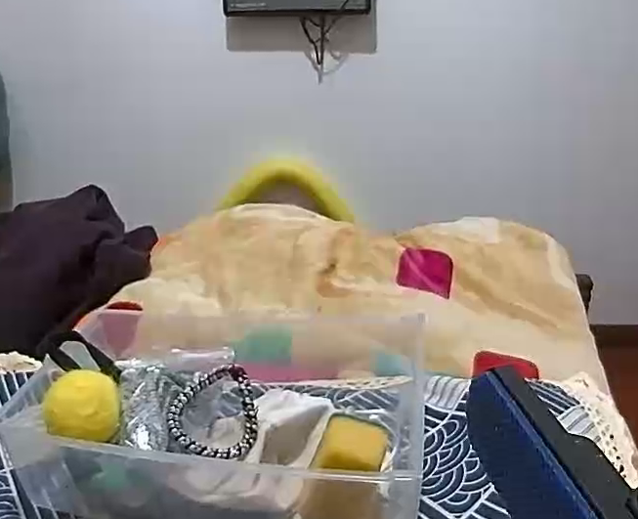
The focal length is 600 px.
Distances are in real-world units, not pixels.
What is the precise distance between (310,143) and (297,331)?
1304mm

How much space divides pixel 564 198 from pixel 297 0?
3.085 ft

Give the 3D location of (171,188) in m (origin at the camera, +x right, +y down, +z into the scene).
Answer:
(-0.446, -0.216, 1.788)

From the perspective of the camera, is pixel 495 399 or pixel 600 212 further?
pixel 600 212

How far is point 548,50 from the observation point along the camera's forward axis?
4.996 feet

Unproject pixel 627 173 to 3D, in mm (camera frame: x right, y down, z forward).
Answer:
(927, -229, 1616)

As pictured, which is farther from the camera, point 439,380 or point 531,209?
point 531,209

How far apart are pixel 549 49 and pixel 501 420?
5.423 ft

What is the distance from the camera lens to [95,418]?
1.070 feet

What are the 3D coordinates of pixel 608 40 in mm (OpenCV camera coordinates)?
(841, -582, 1488)

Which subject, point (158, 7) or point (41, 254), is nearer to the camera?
point (41, 254)

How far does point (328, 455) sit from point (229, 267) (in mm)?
649

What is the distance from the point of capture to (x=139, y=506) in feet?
1.071

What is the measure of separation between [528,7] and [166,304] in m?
1.270

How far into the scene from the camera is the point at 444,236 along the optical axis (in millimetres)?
960

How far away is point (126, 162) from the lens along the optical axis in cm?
177.1

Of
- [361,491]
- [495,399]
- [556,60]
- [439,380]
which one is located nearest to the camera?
[495,399]

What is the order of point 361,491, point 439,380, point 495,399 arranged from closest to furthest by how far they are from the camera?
point 495,399 < point 361,491 < point 439,380

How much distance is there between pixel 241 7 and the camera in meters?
1.501

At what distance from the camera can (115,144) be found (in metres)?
1.755

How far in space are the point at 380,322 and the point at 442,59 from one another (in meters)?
1.313

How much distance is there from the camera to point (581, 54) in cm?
151.3

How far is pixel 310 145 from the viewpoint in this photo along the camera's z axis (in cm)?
169.6
